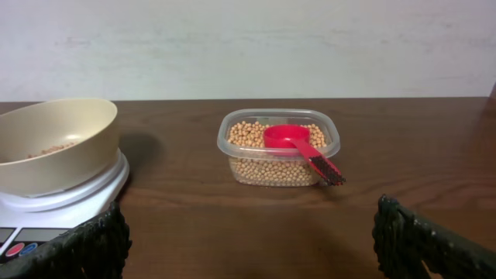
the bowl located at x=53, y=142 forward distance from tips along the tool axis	26 cm.
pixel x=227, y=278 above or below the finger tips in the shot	Below.
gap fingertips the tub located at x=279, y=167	23 cm.
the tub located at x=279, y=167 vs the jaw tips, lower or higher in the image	Higher.
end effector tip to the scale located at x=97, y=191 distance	29 cm.
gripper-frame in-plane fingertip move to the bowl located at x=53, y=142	29 cm to the left; 9 cm down.
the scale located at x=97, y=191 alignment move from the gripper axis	19 cm to the left; 12 cm down.
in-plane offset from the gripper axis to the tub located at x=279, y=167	4 cm to the right; 9 cm down.
